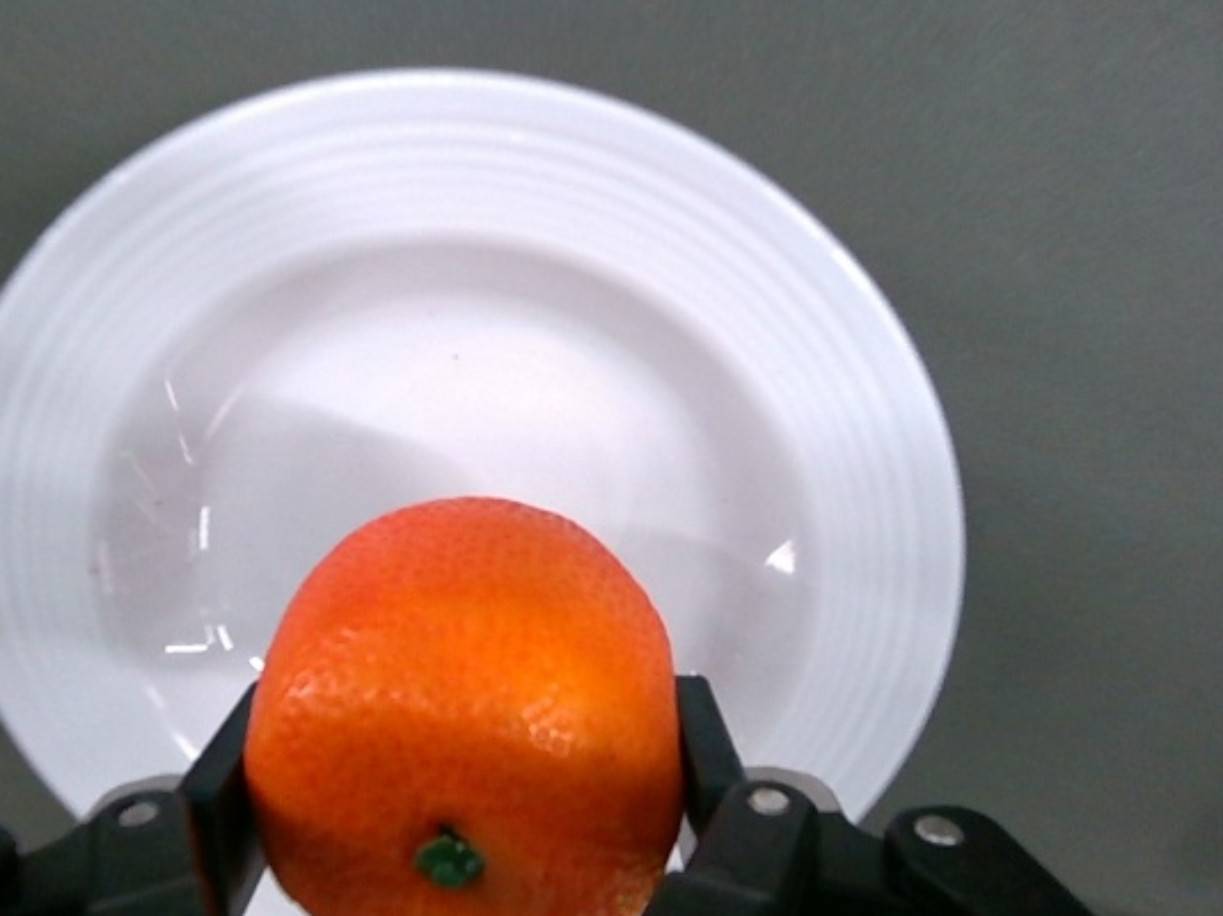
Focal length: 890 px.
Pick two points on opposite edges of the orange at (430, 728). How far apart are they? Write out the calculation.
Real size ≈ 6.0 cm
Opposite edges: (250, 728), (676, 728)
Size in pixels = 676 − 250 = 426 px
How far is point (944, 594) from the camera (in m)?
0.200
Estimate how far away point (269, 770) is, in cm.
11.9
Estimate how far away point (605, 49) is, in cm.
18.8
